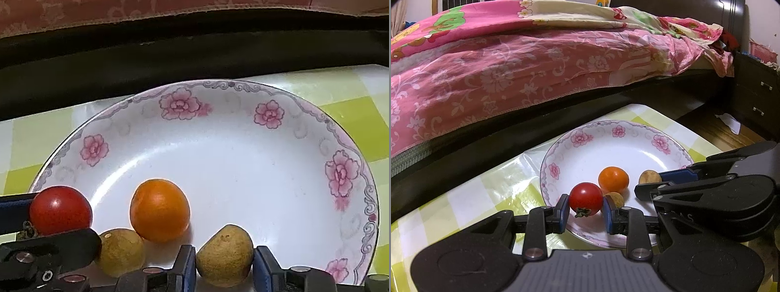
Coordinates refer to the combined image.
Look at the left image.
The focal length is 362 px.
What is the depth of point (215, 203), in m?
0.198
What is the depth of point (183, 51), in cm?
25.7
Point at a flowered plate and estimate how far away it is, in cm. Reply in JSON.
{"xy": [339, 171], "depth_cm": 18.2}
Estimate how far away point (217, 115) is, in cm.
23.1
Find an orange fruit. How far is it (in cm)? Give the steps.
Position in the image: (159, 211)
Endpoints: (160, 178), (160, 244)
Span in the image = 244 - 178 = 66 px
Physical span ≈ 3.3 cm
Distance from the camera = focal length * physical span / span in the image = 362 * 3.3 / 66 = 18.1 cm
